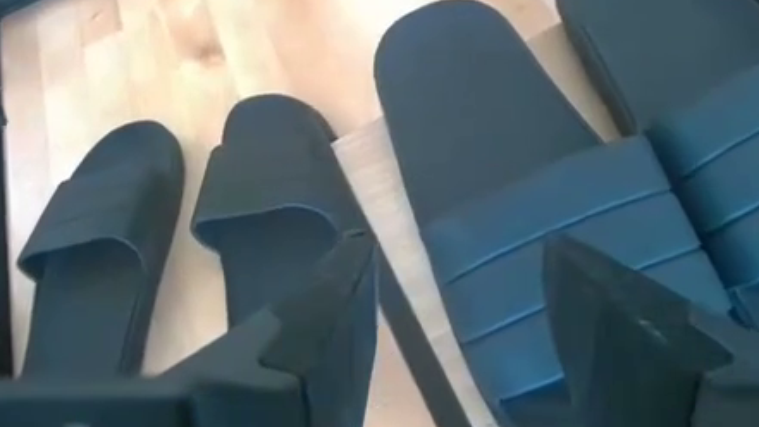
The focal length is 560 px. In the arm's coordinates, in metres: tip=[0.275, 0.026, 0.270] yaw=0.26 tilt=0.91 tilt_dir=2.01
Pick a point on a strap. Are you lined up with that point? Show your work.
Strap: at (100, 209)
Spot straight below the gripper: (509, 356)
Offset right in the image ≈ -0.303 m
Offset up in the image ≈ 0.142 m
Image right, in the arm's axes = (cos(yaw), sin(yaw)) = (cos(0.26), sin(0.26)) = (0.966, 0.257)
Image up, in the arm's axes = (-sin(yaw), cos(yaw)) = (-0.257, 0.966)
Move = offset right * image right + offset up * image up = -0.303 * (0.966, 0.257) + 0.142 * (-0.257, 0.966) = (-0.329, 0.059) m
Target = tip + move = (0.275, 0.026) + (-0.329, 0.059) = (-0.054, 0.085) m
Length of the move = sqrt((-0.329)^2 + 0.059^2) = 0.334 m
Lined up (within 0.02 m)? 0.334 >= 0.02, so no
